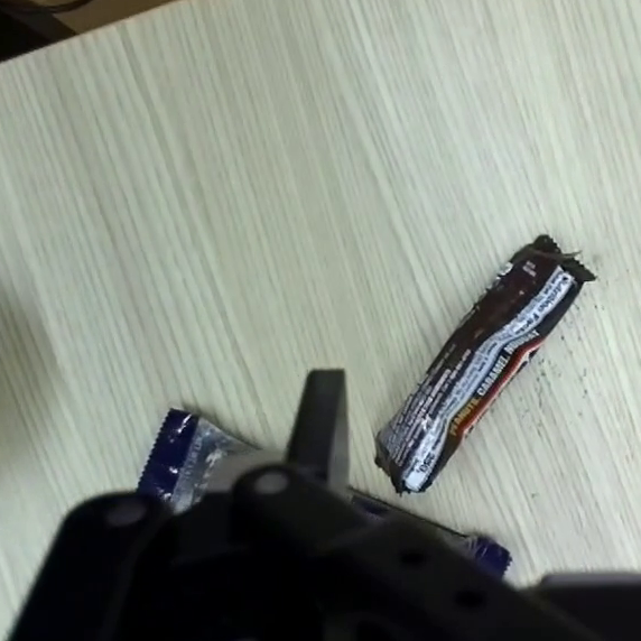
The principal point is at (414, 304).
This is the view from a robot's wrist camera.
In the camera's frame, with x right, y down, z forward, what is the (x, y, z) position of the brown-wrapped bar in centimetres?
[5.1, -0.6, 34.7]
